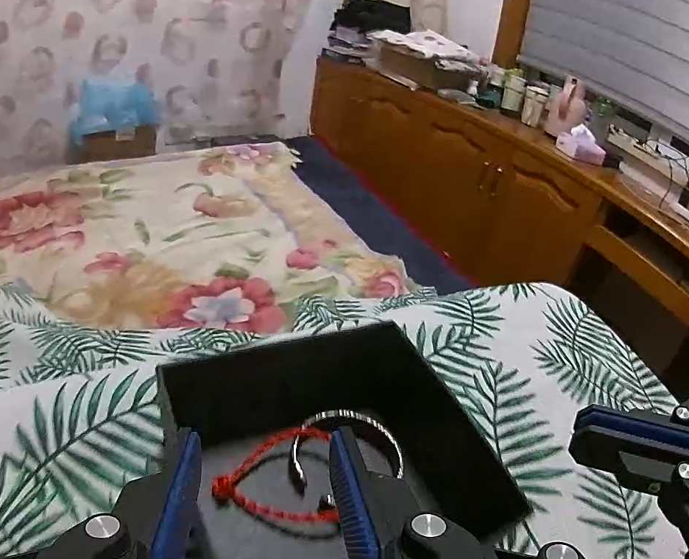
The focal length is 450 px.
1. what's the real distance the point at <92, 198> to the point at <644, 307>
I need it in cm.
172.5 centimeters
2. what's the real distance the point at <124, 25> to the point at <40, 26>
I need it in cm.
35.8 centimeters
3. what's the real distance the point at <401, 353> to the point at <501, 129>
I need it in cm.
136.0 centimeters
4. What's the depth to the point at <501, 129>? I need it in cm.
138.2 centimeters
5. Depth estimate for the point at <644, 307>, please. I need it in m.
1.338 meters
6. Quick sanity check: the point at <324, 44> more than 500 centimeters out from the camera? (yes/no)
no
